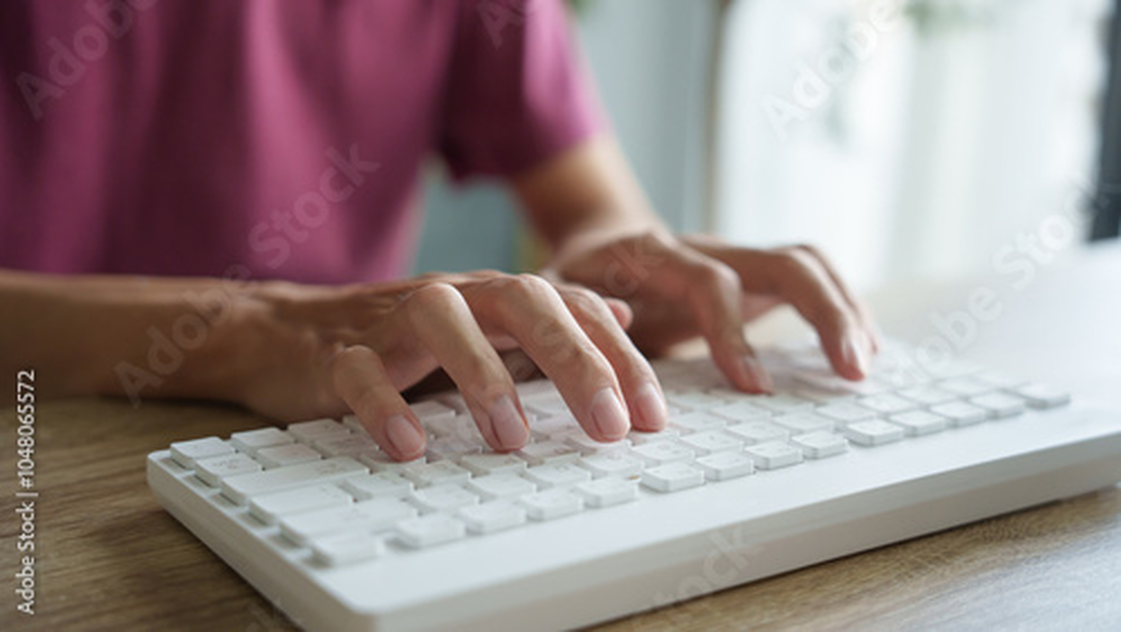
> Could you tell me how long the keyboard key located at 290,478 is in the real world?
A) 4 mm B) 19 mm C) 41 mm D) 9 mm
C) 41 mm
